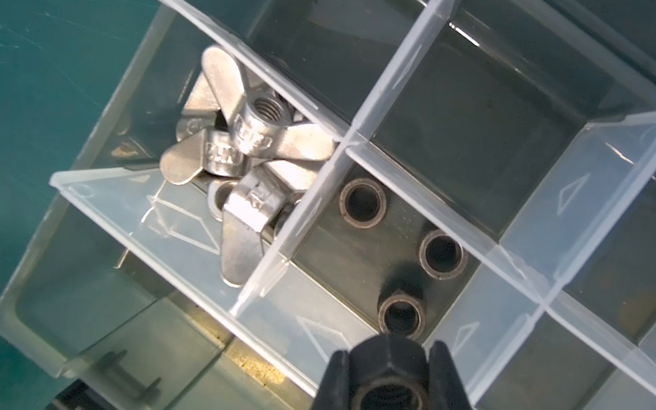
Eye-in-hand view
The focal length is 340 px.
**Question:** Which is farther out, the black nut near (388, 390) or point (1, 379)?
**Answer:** point (1, 379)

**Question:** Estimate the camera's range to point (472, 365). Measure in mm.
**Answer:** approx. 107 mm

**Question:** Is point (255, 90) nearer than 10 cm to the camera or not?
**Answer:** nope

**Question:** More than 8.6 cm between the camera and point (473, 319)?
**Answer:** yep

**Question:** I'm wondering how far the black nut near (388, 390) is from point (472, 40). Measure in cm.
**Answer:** approx. 12.5 cm

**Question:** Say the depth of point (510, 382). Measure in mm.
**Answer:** approx. 151 mm

